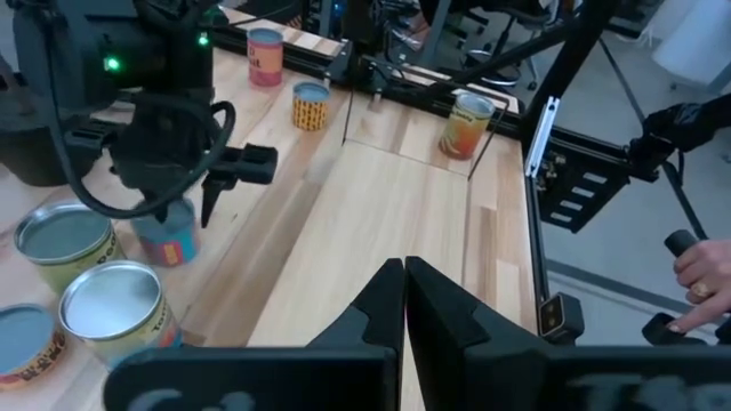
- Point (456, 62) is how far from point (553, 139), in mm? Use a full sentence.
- Measured in 3D, the distance from point (553, 139) to point (456, 62) is 2292 millimeters.
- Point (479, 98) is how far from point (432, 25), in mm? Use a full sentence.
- Measured in 3D, the distance from point (432, 25) to point (479, 98) is 1662 millimeters.
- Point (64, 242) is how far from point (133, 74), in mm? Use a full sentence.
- Measured in 3D, the distance from point (133, 74) to point (64, 242) is 171 millimeters.
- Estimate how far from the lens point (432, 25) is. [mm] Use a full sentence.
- Seen from the camera, point (432, 25) lies at a depth of 2055 millimeters.
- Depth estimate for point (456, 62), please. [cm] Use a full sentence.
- In camera coordinates, point (456, 62) has a depth of 280.6 centimeters.
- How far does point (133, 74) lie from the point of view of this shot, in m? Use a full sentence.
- From the viewpoint of this photo, point (133, 74) is 0.257 meters away.
